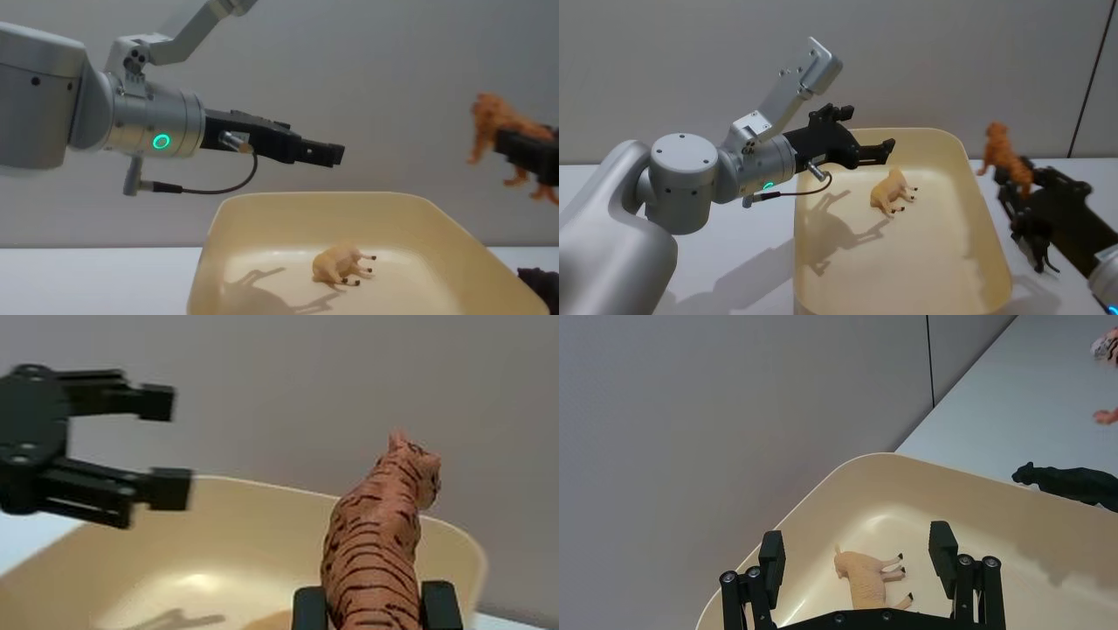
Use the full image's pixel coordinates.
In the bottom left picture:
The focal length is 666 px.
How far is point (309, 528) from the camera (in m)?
0.462
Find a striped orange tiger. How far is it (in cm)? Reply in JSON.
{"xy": [377, 551], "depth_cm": 16.9}
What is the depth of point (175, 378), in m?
0.496
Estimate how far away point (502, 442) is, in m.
0.417
